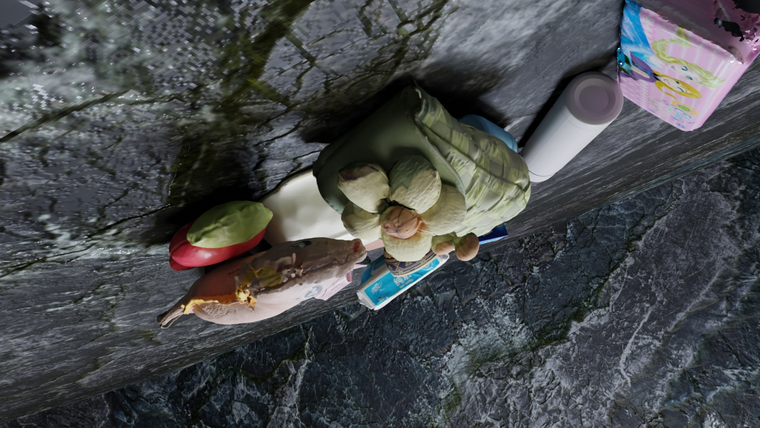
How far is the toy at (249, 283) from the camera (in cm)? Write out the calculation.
Edges: (157, 318), (366, 251)
Physical span ≈ 18.9 cm
Span in pixels = √((366 − 157)² + (318 − 251)²) = 219 px
Focal length ≈ 540 px
Depth = focal length × physical span / span in pixels = 540 × 18.9 / 219 = 46.6 cm
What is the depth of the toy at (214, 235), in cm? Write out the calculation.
Edges: (169, 252), (273, 214)
Physical span ≈ 10.2 cm
Span in pixels = √((273 − 169)² + (252 − 214)²) = 111 px
Depth = focal length × physical span / span in pixels = 540 × 10.2 / 111 = 49.6 cm
